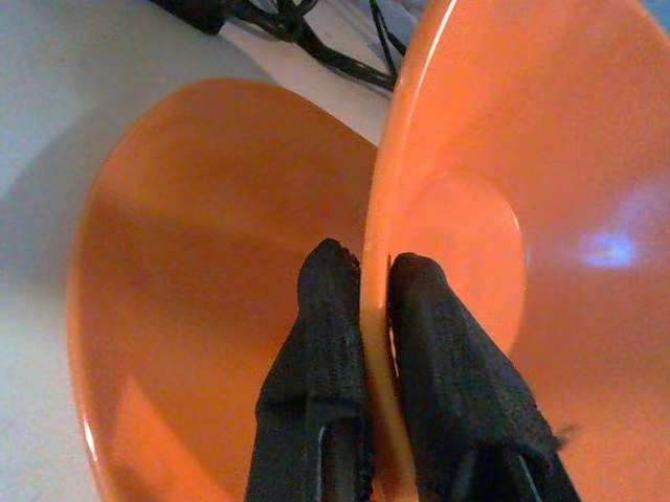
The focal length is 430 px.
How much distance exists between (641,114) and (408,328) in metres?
0.131

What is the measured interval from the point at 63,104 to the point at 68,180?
3.8 cm

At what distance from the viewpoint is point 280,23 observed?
0.274 meters

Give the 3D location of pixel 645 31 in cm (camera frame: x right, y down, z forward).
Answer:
(8.9, -6.5, 12.1)

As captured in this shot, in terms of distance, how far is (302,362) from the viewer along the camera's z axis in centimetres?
6.4

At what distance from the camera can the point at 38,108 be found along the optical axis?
0.141m

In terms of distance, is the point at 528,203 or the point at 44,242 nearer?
the point at 44,242

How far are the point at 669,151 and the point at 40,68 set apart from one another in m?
0.228

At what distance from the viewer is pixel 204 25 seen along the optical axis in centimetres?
22.4

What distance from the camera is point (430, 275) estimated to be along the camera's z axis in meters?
0.076

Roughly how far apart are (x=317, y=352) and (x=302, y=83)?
235mm

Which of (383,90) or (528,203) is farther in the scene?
(383,90)

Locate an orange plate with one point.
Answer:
(210, 315)

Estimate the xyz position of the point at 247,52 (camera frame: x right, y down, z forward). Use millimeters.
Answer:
(-53, -119, 244)

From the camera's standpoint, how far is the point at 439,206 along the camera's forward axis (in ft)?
0.448

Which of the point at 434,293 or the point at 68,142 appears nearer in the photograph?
the point at 434,293

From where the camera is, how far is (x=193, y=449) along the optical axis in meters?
0.100

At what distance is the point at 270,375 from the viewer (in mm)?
65
